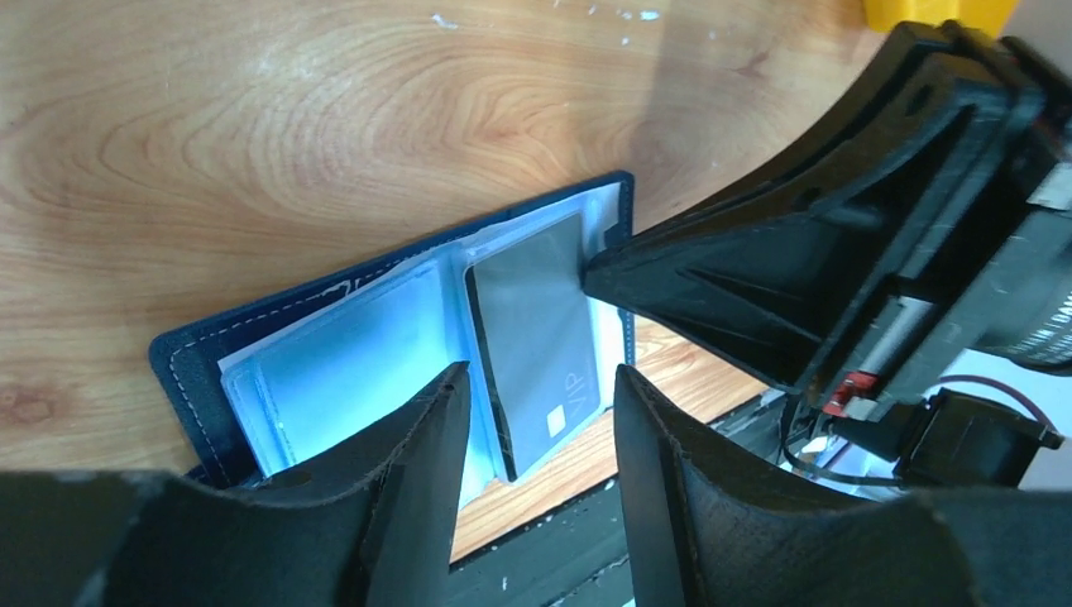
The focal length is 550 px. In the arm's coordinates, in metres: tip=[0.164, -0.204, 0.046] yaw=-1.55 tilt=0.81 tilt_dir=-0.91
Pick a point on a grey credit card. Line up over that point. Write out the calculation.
Grey credit card: at (522, 285)
Spot straight below the gripper: (480, 333)
Error right in the image ≈ 0.019 m
Error up in the image ≈ 0.011 m
Image right, in the arm's axes = (cos(yaw), sin(yaw)) = (cos(-1.55), sin(-1.55)) = (0.021, -1.000)
Image up, in the arm's axes = (-sin(yaw), cos(yaw)) = (1.000, 0.021)
Move = error right × image right + error up × image up = 0.019 × (0.021, -1.000) + 0.011 × (1.000, 0.021) = (0.011, -0.019) m
New position = tip + move = (0.164, -0.204) + (0.011, -0.019) = (0.175, -0.223) m
Distance to move = √(0.011² + (-0.019)²) = 0.022 m
Lined up before the move (within 0.02 m)? 0.022 ≥ 0.02, so no
